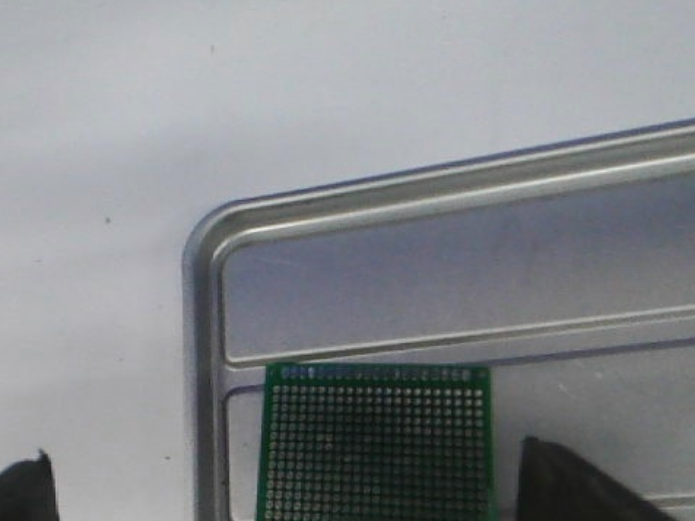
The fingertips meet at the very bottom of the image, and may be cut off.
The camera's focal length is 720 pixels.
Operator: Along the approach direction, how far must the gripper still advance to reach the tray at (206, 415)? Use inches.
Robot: 3.3in
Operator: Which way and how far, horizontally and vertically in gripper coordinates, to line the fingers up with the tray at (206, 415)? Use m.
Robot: left by 0.023m, down by 0.029m
